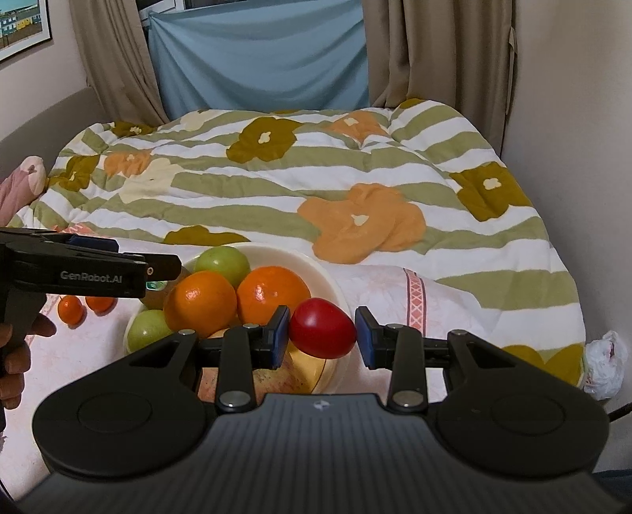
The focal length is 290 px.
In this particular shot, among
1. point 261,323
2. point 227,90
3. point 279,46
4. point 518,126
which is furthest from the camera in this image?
point 227,90

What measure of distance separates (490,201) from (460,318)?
0.52 meters

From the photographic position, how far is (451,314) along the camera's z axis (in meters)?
0.24

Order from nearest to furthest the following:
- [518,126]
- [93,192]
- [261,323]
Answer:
[261,323] < [93,192] < [518,126]

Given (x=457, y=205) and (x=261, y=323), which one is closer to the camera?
(x=261, y=323)

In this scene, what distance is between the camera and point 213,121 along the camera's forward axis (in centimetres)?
107.8

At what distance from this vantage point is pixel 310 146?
789 mm

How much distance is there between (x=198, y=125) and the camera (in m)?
1.12

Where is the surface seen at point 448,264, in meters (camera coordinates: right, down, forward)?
(0.242, 0.040, 0.514)

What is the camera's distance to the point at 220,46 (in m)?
1.19

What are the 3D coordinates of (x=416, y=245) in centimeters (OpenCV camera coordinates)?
(19.4, 0.4, 57.0)

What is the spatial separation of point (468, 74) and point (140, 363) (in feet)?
4.40

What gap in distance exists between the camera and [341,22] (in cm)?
106.2

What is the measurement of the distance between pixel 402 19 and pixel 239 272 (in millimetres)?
1057

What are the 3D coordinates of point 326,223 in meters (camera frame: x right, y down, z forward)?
(0.015, -0.043, 0.632)

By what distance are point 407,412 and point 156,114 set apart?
1.74m

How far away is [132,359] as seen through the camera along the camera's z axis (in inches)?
2.65

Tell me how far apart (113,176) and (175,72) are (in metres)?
0.79

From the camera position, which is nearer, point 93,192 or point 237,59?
point 93,192

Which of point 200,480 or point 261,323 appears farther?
point 261,323

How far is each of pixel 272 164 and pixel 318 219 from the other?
271 millimetres

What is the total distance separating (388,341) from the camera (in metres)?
0.10

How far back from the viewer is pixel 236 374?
0.07 m
